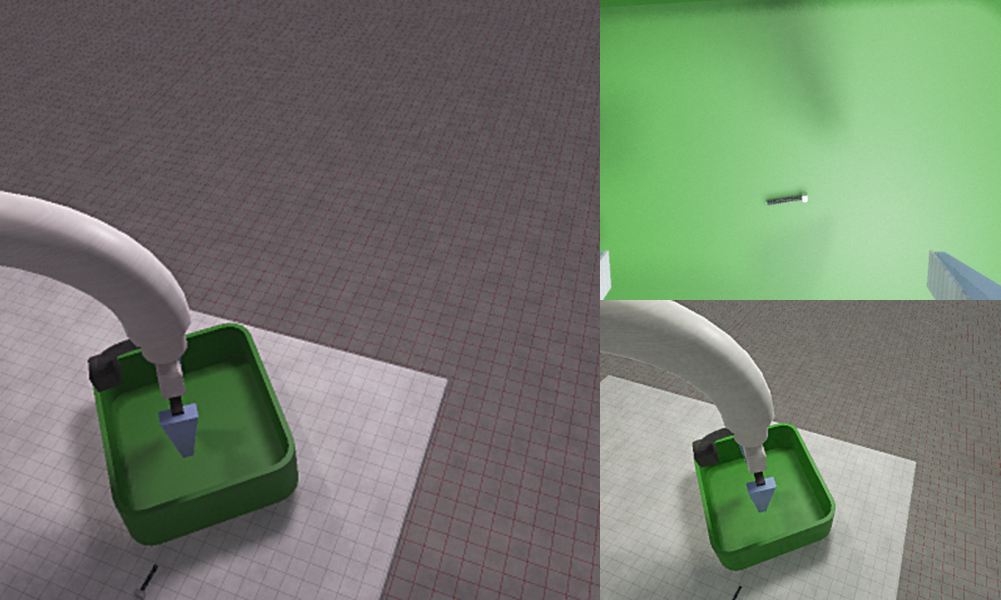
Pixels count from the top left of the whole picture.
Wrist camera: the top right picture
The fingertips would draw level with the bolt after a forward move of 6.8 cm.
